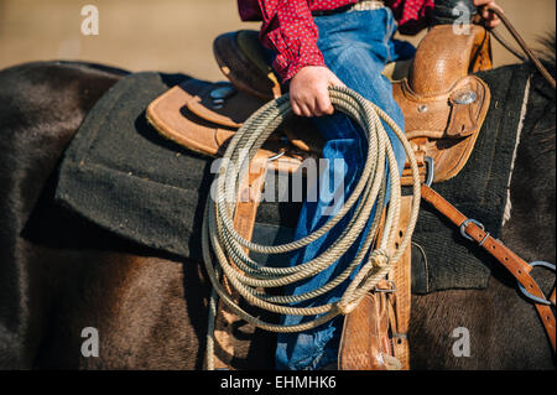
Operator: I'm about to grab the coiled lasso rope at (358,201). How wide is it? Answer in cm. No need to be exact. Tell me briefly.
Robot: Around 33 cm, I'd say.
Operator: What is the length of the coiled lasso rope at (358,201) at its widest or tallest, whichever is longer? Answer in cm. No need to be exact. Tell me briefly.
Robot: Looks like 50 cm.
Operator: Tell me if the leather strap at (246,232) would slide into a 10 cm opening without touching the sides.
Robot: yes
